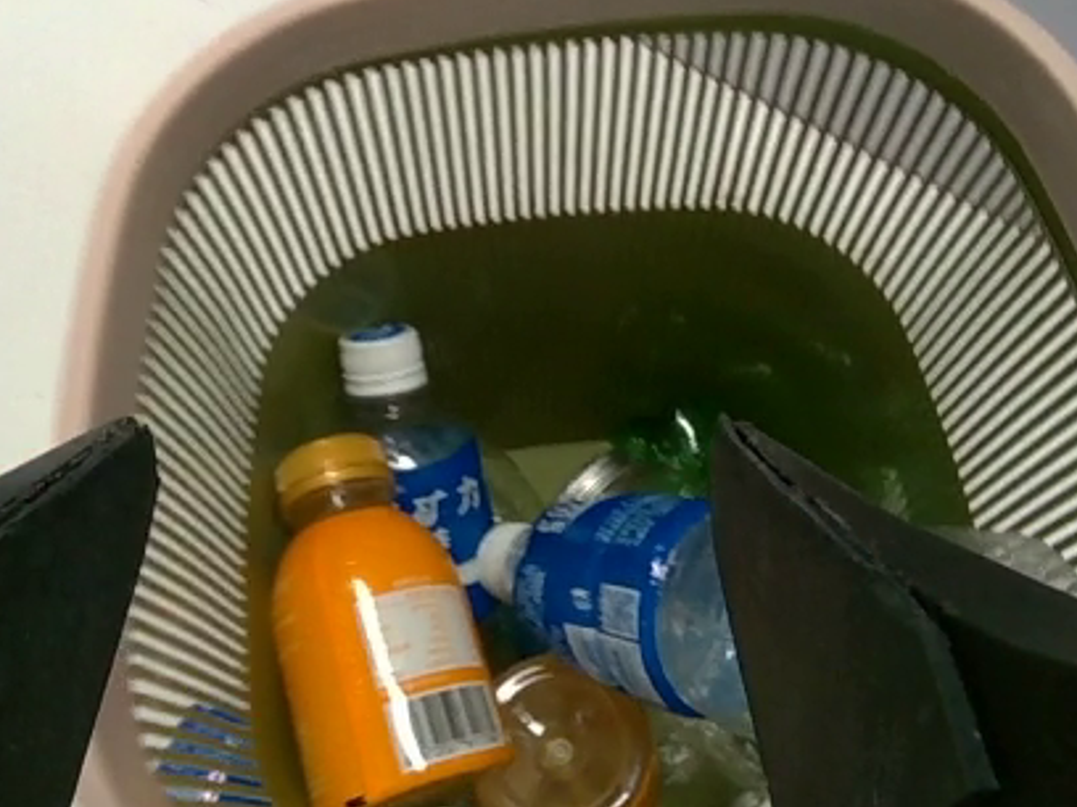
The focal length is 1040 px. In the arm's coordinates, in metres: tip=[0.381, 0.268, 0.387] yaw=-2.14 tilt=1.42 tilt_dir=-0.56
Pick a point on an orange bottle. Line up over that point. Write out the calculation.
Orange bottle: at (386, 679)
Where the gripper would land: (497, 703)
Gap right in the picture ≈ -0.031 m
Gap up in the picture ≈ 0.004 m
Picture right, in the arm's axes = (cos(yaw), sin(yaw)) = (cos(-2.14), sin(-2.14)) = (-0.539, -0.842)
Picture up, in the arm's axes = (-sin(yaw), cos(yaw)) = (0.842, -0.539)
Move = gap right × picture right + gap up × picture up = -0.031 × (-0.539, -0.842) + 0.004 × (0.842, -0.539) = (0.020, 0.024) m
Target = tip + move = (0.381, 0.268) + (0.020, 0.024) = (0.401, 0.292) m
Distance to move = √(0.020² + 0.024²) = 0.031 m
Lined up before moving (within 0.02 m)? 0.031 ≥ 0.02, so no
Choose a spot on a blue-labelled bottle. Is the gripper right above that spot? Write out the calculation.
Blue-labelled bottle: at (457, 483)
Where the gripper would land: (497, 703)
Gap right in the picture ≈ -0.015 m
Gap up in the picture ≈ 0.085 m
Picture right, in the arm's axes = (cos(yaw), sin(yaw)) = (cos(-2.14), sin(-2.14)) = (-0.539, -0.842)
Picture up, in the arm's axes = (-sin(yaw), cos(yaw)) = (0.842, -0.539)
Move = gap right × picture right + gap up × picture up = -0.015 × (-0.539, -0.842) + 0.085 × (0.842, -0.539) = (0.080, -0.033) m
Target = tip + move = (0.381, 0.268) + (0.080, -0.033) = (0.461, 0.235) m
Distance to move = √(0.080² + (-0.033)²) = 0.087 m
Lined up (within 0.02 m)? 0.087 ≥ 0.02, so no
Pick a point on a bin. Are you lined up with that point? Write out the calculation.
Bin: at (785, 180)
Where the gripper would land: (497, 703)
Gap right in the picture ≈ 0.100 m
Gap up in the picture ≈ 0.155 m
Picture right, in the arm's axes = (cos(yaw), sin(yaw)) = (cos(-2.14), sin(-2.14)) = (-0.539, -0.842)
Picture up, in the arm's axes = (-sin(yaw), cos(yaw)) = (0.842, -0.539)
Move = gap right × picture right + gap up × picture up = 0.100 × (-0.539, -0.842) + 0.155 × (0.842, -0.539) = (0.077, -0.168) m
Target = tip + move = (0.381, 0.268) + (0.077, -0.168) = (0.458, 0.100) m
Distance to move = √(0.077² + (-0.168)²) = 0.185 m
Lined up (within 0.02 m)? 0.185 ≥ 0.02, so no
